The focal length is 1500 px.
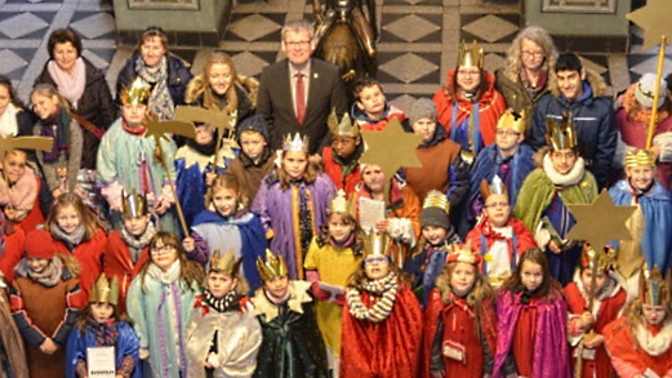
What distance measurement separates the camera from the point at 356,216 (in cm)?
851

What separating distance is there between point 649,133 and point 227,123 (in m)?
2.48

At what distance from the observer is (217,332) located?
818 centimetres

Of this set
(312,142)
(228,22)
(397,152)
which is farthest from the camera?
(228,22)

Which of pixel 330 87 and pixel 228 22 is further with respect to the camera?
pixel 228 22

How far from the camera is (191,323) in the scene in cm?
822

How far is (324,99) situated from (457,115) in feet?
2.81

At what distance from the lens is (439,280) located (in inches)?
314

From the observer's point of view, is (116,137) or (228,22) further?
(228,22)

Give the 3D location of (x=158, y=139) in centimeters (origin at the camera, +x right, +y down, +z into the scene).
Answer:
(-101, -28, 860)

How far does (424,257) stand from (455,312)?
0.46 m

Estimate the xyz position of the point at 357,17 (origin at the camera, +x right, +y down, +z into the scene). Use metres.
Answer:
(0.15, -1.18, 10.33)

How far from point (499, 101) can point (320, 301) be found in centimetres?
172

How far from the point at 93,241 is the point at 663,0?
3.54 meters

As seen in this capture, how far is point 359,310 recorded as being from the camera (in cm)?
795

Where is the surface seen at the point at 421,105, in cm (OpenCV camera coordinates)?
(49, -49, 869)

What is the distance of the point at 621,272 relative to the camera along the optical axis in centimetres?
809

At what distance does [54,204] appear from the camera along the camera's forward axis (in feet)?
27.8

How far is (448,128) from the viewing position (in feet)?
30.0

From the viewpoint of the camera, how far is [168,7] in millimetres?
12688

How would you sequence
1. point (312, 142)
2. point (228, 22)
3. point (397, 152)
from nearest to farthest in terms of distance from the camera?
1. point (397, 152)
2. point (312, 142)
3. point (228, 22)

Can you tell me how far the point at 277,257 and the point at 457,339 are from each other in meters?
1.05
